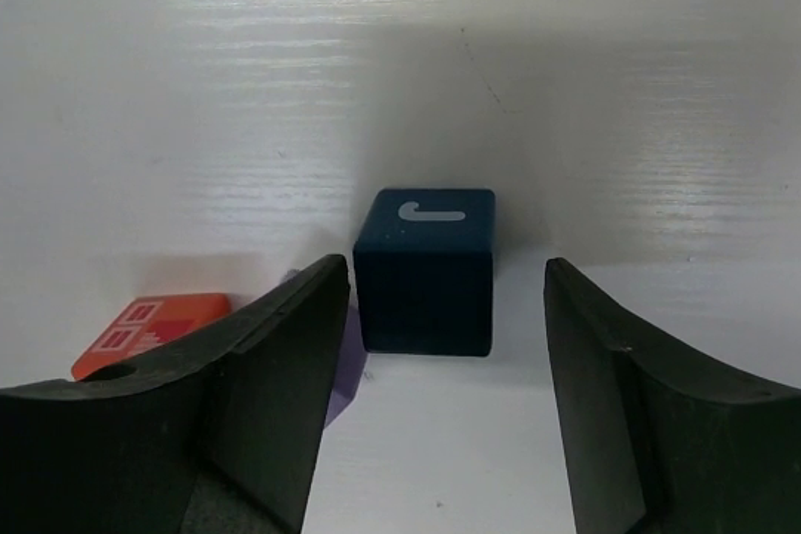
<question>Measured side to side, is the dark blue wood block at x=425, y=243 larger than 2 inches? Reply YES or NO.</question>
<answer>NO.</answer>
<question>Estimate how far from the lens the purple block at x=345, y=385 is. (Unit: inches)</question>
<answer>6.0</answer>
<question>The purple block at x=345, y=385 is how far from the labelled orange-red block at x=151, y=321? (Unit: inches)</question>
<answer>2.2</answer>
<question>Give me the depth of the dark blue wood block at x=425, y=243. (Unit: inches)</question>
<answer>4.8</answer>
